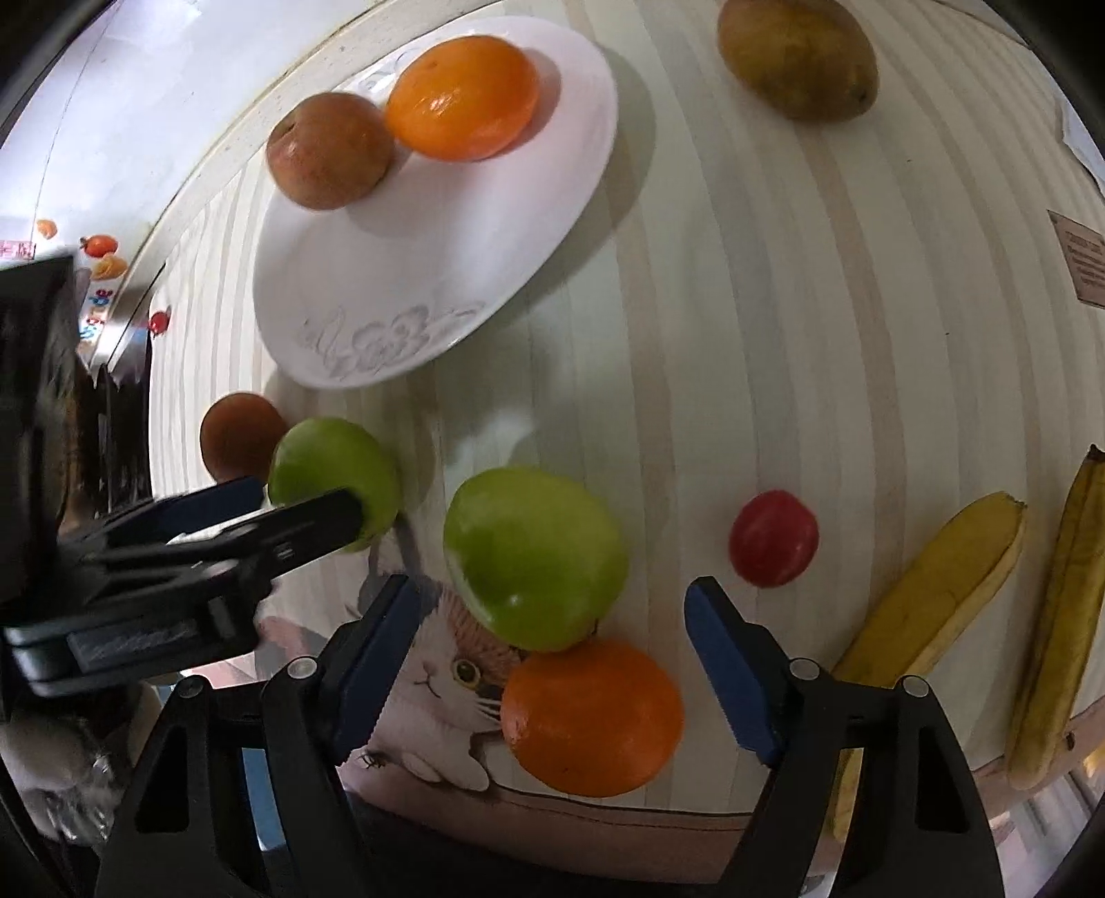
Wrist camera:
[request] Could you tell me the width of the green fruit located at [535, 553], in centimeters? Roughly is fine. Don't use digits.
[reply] six centimetres
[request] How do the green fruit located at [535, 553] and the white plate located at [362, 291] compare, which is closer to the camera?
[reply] the green fruit
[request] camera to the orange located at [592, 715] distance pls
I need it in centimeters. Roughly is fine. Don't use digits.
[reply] twelve centimetres
